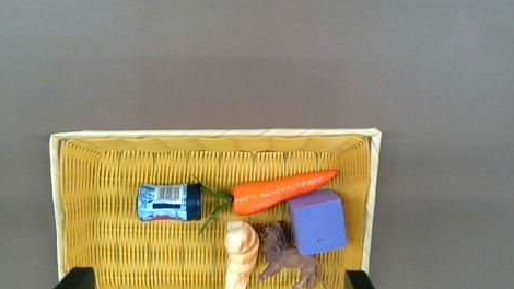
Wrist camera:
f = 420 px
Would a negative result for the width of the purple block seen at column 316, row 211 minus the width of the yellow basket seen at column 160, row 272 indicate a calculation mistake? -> no
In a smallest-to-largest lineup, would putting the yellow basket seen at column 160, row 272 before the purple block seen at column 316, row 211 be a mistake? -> yes
